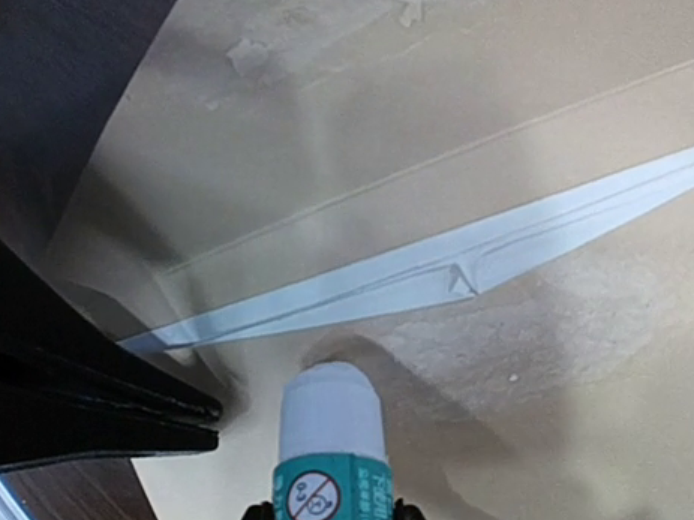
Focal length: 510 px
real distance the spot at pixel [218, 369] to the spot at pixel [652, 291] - 4 inches.
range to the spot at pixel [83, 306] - 5 inches.
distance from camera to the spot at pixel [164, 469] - 5 inches.
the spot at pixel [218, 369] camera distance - 5 inches.
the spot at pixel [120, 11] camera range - 5 inches.
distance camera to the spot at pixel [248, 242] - 5 inches.
